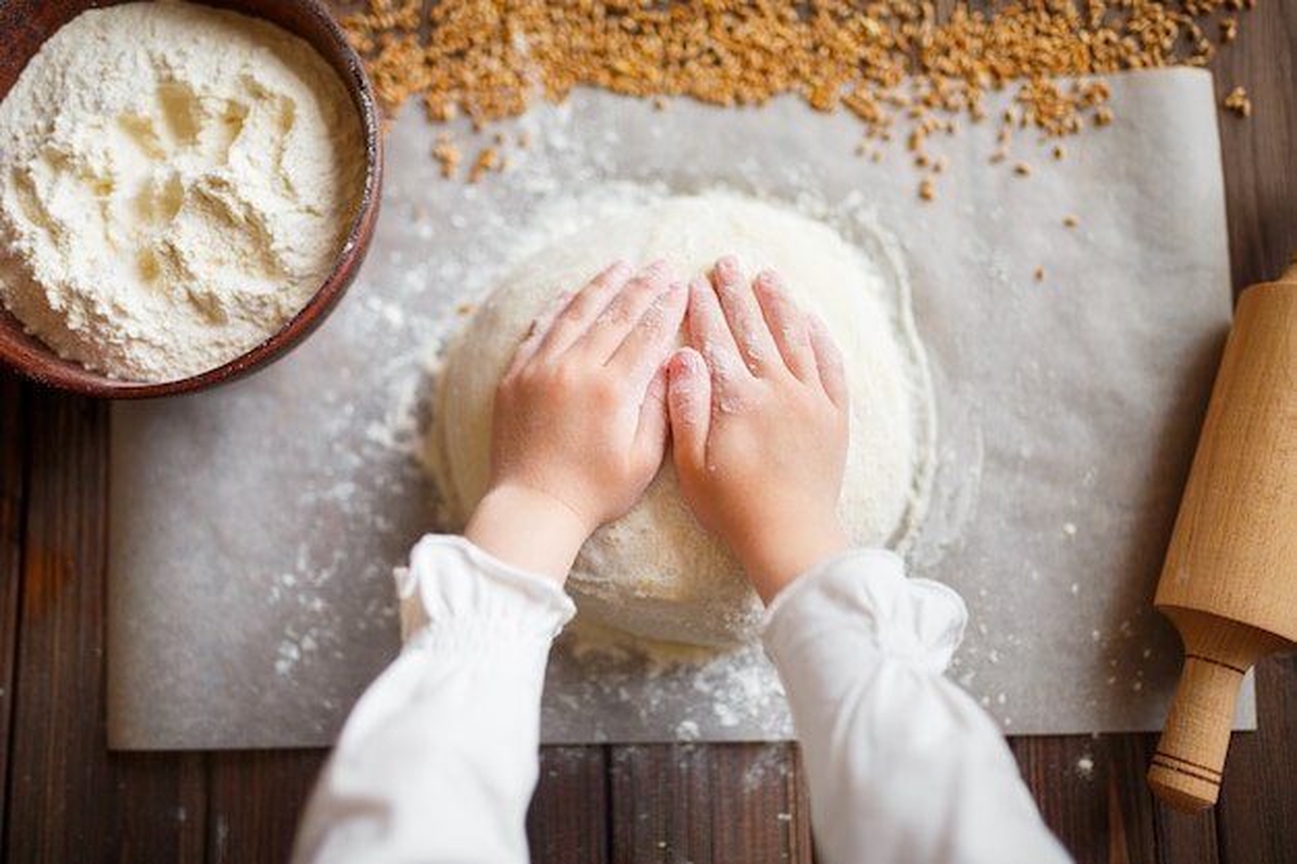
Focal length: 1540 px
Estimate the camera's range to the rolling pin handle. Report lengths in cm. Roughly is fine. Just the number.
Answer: 60
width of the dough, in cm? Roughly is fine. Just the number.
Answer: 20
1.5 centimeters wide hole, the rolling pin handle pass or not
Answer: No.
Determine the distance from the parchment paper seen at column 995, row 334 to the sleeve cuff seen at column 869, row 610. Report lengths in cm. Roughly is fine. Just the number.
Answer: 19
